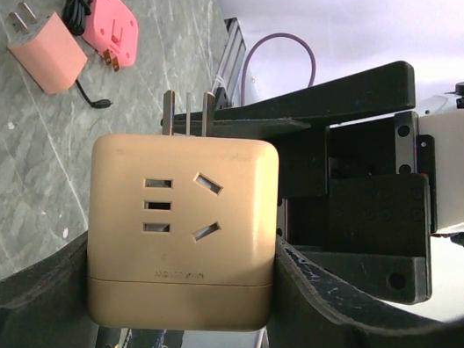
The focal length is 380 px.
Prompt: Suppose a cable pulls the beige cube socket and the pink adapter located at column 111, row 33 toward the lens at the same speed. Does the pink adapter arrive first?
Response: No

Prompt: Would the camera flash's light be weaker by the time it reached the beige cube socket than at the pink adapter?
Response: No

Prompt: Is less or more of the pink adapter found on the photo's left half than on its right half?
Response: More

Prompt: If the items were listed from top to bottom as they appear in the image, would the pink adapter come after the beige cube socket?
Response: No

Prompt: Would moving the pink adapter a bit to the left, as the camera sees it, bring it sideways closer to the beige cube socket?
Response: No

